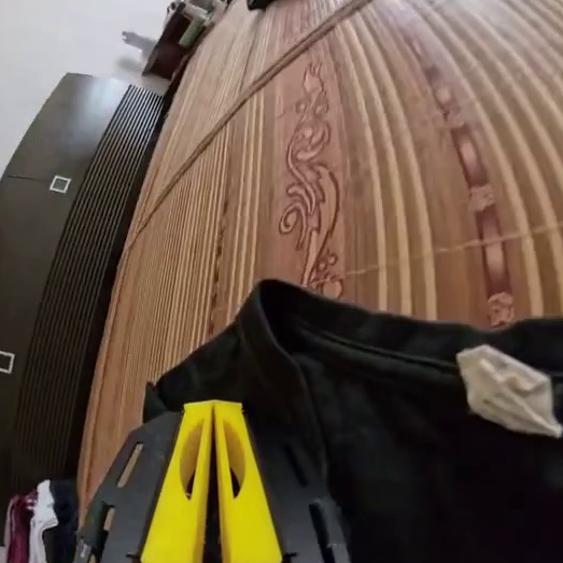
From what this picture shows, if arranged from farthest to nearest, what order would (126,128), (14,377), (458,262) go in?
(126,128) → (14,377) → (458,262)

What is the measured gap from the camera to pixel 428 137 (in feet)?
0.855

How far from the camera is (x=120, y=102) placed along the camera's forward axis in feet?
6.749

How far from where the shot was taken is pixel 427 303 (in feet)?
0.710

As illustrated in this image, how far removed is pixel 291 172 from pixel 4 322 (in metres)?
1.734

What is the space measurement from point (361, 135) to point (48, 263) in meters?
1.812

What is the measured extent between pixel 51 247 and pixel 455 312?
77.41 inches

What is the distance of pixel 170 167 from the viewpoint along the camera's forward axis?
3.383ft

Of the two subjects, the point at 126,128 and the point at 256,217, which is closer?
the point at 256,217

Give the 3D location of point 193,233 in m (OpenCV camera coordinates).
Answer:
(-0.176, -0.105, 0.614)

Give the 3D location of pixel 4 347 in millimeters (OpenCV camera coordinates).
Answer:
(-1490, 260, 1166)

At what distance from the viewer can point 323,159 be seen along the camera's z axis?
14.48 inches

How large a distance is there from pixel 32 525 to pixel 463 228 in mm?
1472

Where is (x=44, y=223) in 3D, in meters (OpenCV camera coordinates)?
(-1.387, -0.455, 1.498)

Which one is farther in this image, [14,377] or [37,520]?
[14,377]

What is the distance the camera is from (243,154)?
548 mm

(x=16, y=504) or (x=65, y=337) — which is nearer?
(x=16, y=504)

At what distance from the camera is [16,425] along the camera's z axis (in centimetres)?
108.0

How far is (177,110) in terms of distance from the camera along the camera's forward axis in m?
1.470

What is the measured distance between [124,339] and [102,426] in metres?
0.295

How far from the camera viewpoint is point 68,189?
1644mm

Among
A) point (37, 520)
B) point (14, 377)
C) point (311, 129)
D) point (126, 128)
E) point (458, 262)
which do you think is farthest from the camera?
point (126, 128)

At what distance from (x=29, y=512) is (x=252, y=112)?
150.7 centimetres
